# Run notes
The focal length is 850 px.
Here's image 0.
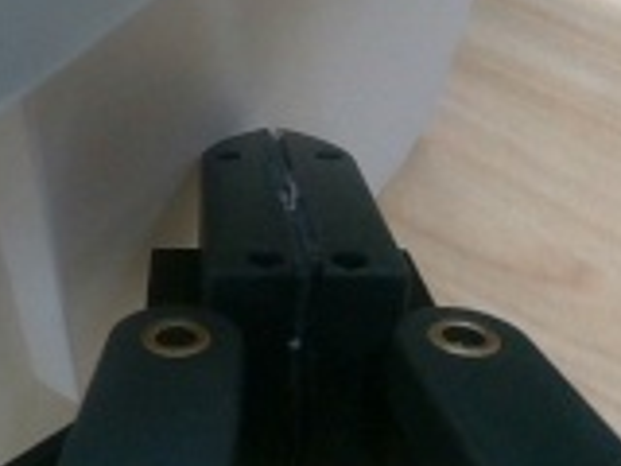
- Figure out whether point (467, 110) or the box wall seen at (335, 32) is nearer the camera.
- The box wall seen at (335, 32).
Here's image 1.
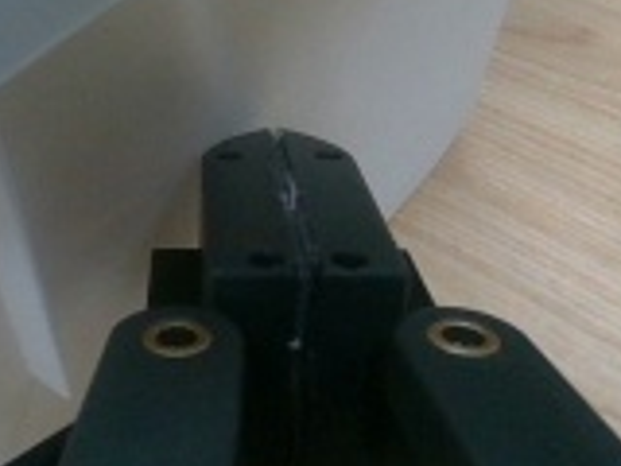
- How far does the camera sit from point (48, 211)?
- 80 millimeters.
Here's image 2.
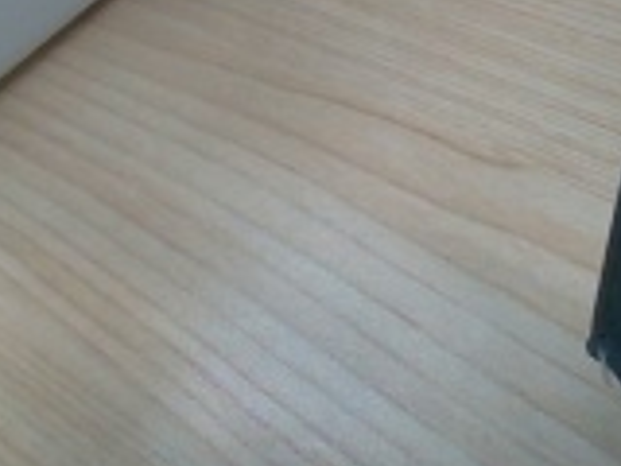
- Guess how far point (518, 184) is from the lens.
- 173 millimeters.
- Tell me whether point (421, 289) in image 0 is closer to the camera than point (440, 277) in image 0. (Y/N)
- Y.
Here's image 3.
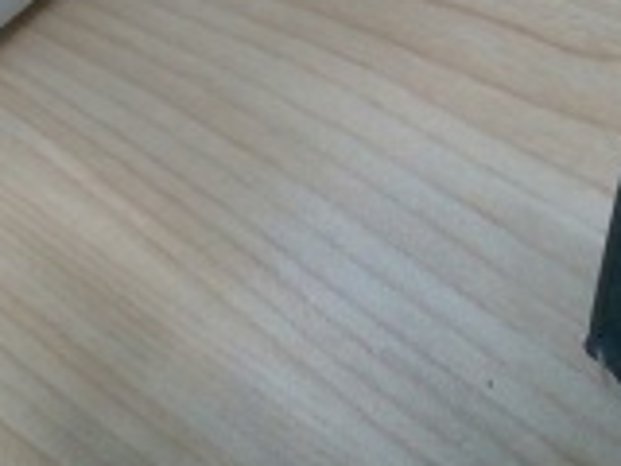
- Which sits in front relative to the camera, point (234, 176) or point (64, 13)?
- Point (234, 176).
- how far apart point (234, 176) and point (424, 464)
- 59 millimeters.
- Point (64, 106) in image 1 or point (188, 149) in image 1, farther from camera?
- Point (188, 149) in image 1.
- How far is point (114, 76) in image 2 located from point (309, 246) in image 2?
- 69 millimeters.
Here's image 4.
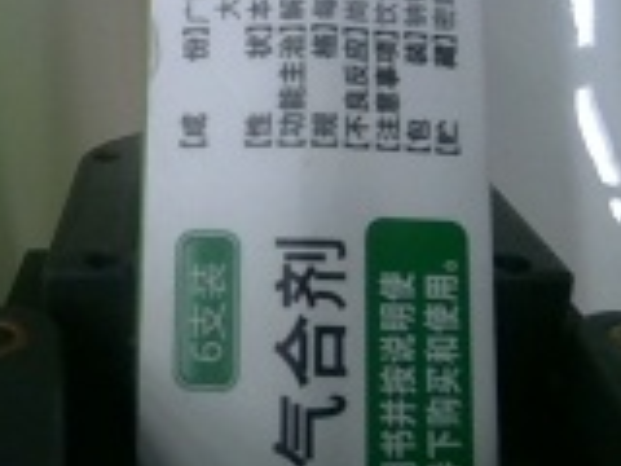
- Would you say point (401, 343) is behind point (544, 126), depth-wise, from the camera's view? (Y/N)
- N.
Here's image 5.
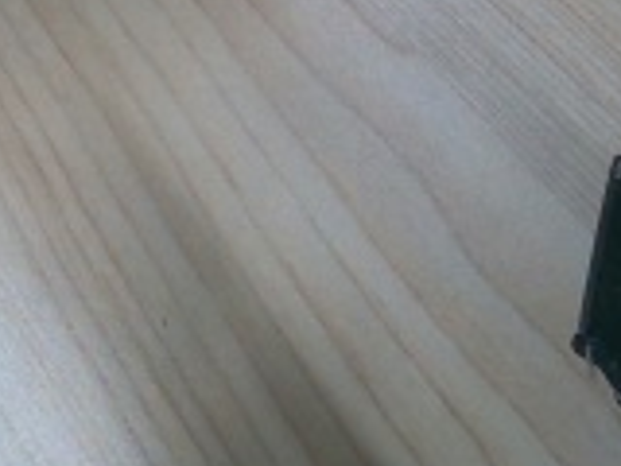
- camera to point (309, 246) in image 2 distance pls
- 164 millimeters.
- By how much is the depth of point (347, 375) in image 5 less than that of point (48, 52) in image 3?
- 27 millimeters.
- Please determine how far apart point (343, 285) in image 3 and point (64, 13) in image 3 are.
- 95 millimeters.
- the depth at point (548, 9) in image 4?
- 206 millimeters.
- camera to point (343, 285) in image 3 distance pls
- 138 millimeters.
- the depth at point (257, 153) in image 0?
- 102 millimeters.
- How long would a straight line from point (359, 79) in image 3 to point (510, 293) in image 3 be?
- 52 millimeters.
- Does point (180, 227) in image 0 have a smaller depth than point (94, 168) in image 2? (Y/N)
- Y.
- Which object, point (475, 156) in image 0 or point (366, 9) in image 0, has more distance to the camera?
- Point (475, 156) in image 0.
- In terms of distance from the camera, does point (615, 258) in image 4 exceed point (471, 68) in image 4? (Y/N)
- Y.
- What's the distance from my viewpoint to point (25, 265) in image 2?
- 161 millimeters.
